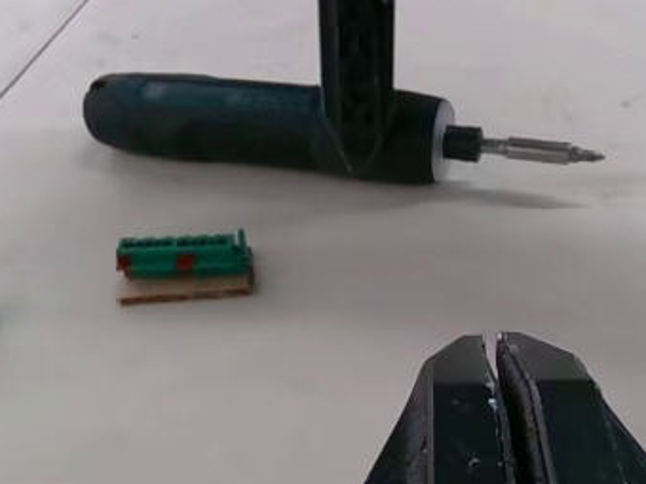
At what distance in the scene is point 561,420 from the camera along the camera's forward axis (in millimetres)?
67

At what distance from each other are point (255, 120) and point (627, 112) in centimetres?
18.2

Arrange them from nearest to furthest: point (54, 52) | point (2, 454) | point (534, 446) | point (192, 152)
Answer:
point (534, 446) < point (2, 454) < point (192, 152) < point (54, 52)

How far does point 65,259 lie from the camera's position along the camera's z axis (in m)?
0.311

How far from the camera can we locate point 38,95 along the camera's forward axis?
0.421 metres

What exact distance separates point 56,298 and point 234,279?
68 mm

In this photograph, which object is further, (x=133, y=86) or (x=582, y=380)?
(x=133, y=86)

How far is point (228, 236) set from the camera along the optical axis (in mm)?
286

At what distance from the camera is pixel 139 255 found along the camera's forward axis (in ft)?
0.927

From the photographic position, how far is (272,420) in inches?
9.26

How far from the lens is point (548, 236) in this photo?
0.292 metres

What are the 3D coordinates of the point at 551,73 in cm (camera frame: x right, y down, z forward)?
(12.3, -9.1, 39.5)

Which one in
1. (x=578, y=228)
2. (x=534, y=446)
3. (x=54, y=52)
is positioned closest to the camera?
(x=534, y=446)

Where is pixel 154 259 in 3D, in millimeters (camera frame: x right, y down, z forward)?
(-61, 7, 283)

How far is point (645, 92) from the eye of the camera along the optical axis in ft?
1.223

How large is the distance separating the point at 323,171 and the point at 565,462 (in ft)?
0.897

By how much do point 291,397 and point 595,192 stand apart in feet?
0.532

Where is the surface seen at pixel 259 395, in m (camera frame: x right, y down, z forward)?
(-0.020, 0.050, 0.244)

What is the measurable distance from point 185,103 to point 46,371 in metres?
0.130

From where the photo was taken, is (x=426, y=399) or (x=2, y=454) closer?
(x=426, y=399)

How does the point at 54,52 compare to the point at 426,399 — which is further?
the point at 54,52

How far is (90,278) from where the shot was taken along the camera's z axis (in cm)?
30.0
